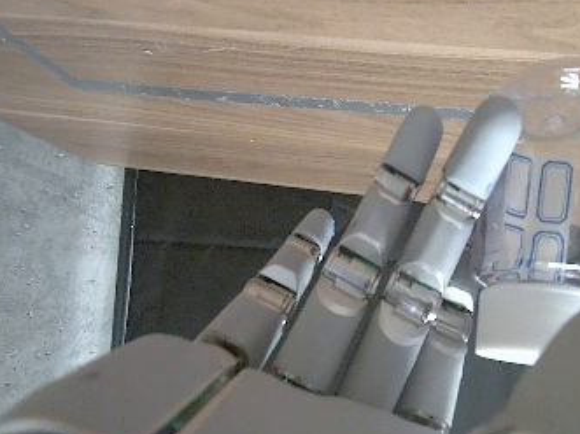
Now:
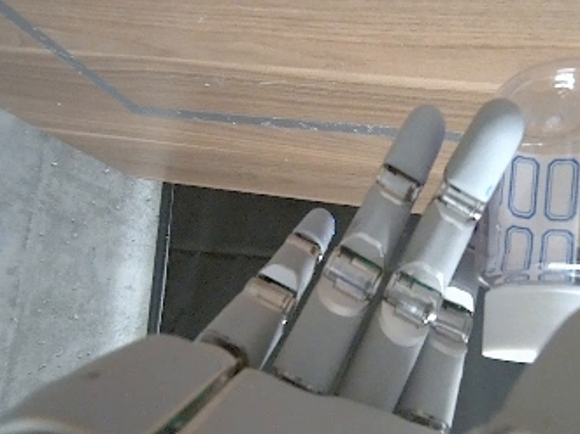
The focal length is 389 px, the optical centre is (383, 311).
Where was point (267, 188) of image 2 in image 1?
[235, 173]
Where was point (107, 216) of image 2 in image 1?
[63, 205]
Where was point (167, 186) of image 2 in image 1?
[130, 172]
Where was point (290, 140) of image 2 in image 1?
[251, 118]
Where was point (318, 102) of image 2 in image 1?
[275, 72]
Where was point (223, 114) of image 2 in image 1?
[173, 88]
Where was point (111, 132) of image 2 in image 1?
[56, 111]
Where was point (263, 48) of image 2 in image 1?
[204, 6]
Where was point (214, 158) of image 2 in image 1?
[173, 140]
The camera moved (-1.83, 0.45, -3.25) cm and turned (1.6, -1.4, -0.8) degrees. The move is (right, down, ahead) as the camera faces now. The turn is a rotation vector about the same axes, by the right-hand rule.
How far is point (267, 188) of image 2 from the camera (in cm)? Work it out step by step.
In image 1: (235, 173)
Lens distortion: small, but non-square pixels can throw off triangulation
Estimated depth ≈ 64.8 cm
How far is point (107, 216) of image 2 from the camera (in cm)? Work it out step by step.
In image 1: (63, 205)
Lens distortion: small, but non-square pixels can throw off triangulation
Estimated depth ≈ 67.9 cm
